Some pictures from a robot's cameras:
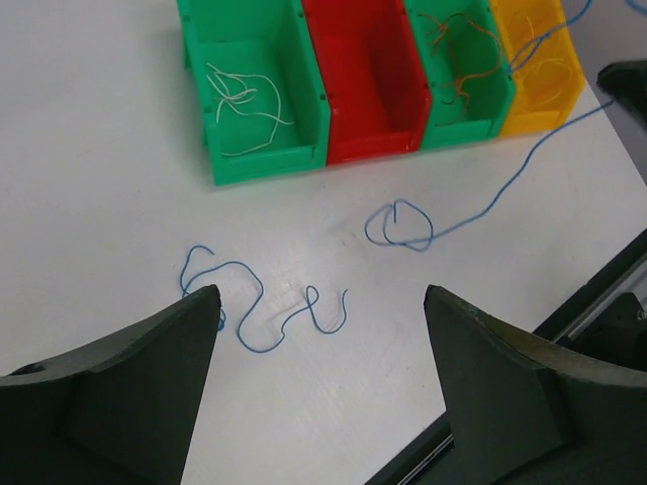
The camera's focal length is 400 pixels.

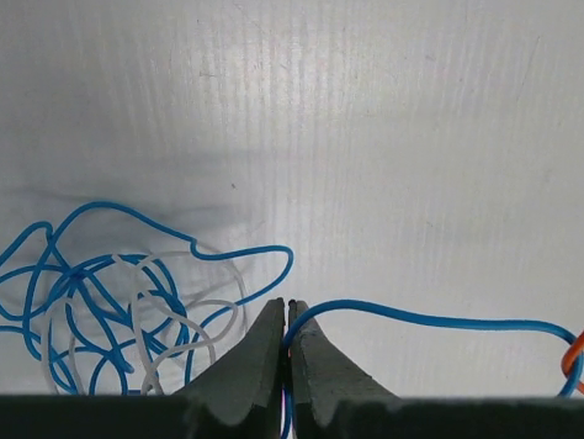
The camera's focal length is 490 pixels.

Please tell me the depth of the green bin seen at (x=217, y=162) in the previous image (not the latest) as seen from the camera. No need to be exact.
38cm
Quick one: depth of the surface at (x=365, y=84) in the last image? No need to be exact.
17cm
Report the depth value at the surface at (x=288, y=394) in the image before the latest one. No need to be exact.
41cm
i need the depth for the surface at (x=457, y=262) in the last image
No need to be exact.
22cm
